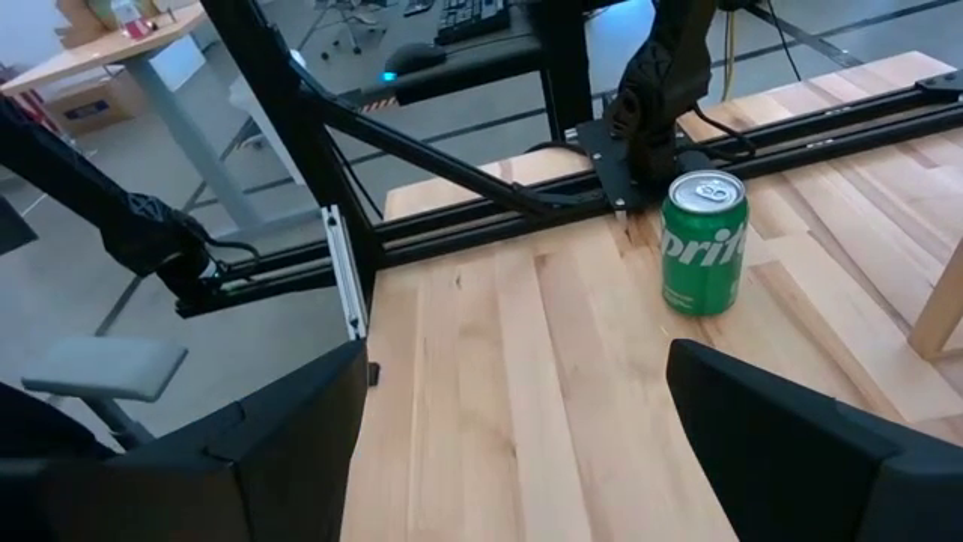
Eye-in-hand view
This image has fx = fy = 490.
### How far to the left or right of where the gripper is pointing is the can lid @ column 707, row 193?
Right by 17 cm

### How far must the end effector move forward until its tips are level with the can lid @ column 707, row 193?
28 cm

